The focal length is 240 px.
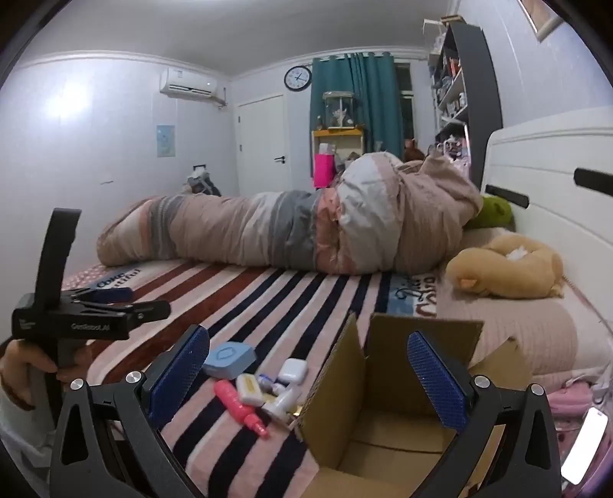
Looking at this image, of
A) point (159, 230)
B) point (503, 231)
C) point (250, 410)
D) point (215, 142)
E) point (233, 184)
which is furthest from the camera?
point (233, 184)

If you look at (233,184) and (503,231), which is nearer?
(503,231)

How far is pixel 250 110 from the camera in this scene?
3.047 metres

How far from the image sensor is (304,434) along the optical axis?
0.129 meters

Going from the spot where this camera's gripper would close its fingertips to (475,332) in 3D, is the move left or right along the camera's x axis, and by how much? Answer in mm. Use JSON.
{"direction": "right", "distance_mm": 178}

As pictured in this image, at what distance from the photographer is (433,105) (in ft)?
7.034

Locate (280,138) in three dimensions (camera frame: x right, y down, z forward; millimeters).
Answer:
(-377, -1785, 3099)

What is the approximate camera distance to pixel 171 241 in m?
0.837

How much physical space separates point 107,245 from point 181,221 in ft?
1.325

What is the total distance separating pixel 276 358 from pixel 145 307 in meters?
0.300

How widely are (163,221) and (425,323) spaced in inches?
36.39

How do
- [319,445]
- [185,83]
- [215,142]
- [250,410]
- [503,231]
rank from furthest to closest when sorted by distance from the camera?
[215,142], [185,83], [503,231], [250,410], [319,445]

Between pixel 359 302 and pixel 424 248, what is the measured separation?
0.246 metres

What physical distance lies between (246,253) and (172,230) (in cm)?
33.4

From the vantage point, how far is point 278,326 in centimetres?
51.4

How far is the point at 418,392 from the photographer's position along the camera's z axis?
25.2cm

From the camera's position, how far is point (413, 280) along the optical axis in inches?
26.57

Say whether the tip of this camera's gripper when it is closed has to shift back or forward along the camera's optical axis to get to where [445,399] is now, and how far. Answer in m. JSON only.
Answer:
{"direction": "back", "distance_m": 0.062}

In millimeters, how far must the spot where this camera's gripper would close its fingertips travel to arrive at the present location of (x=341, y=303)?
479

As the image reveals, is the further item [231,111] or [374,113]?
[231,111]

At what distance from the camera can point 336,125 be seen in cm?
259.6

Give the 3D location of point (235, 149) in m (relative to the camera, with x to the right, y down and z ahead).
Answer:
(-1.151, -1.799, 3.375)

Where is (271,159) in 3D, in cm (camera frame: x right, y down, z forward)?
(-51.8, -152.0, 327.1)

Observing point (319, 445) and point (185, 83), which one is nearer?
point (319, 445)

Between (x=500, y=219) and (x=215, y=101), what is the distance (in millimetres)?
3720

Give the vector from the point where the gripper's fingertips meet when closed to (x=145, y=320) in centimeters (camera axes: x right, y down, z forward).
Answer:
(-13.9, 1.4, 3.4)

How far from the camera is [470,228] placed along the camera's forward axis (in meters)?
0.684
